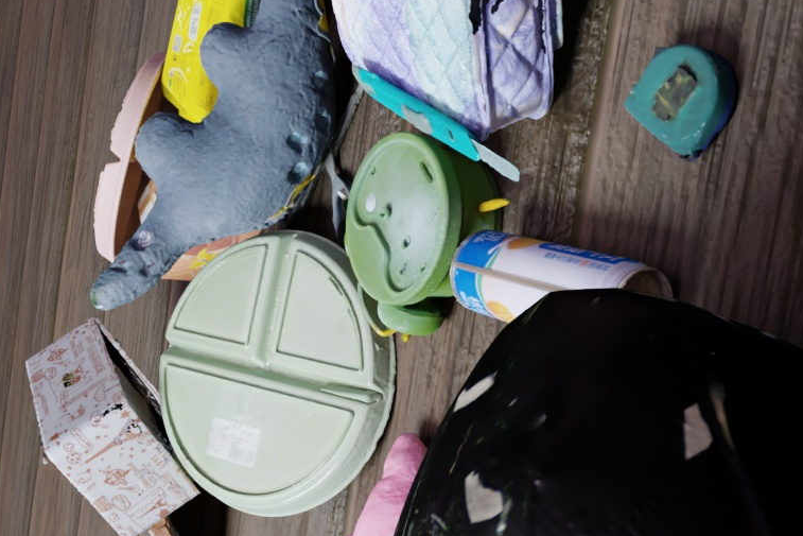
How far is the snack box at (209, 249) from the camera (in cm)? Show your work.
Opposite edges: (149, 181), (259, 233)
Physical size ~ 11.8 cm
Apparent size = sqrt((259 - 149)**2 + (233 - 181)**2) = 122 px
Focal length ~ 970 px
Depth = focal length * physical size / apparent size = 970 * 11.8 / 122 = 93.8 cm
